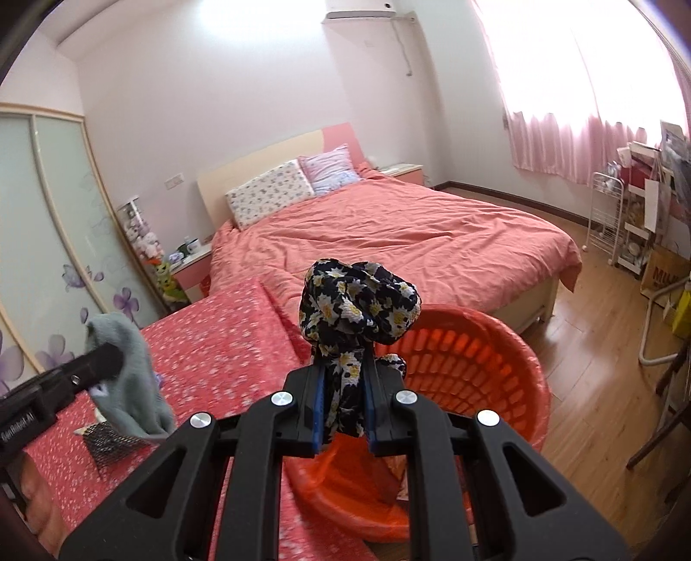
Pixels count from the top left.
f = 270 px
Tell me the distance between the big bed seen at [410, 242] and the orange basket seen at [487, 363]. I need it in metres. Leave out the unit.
0.791
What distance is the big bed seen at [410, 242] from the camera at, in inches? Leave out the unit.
40.5
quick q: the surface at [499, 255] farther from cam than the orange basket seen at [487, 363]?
yes
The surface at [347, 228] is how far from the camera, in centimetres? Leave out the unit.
135.1
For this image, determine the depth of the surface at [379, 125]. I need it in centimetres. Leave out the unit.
232.5
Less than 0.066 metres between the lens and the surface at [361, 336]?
no
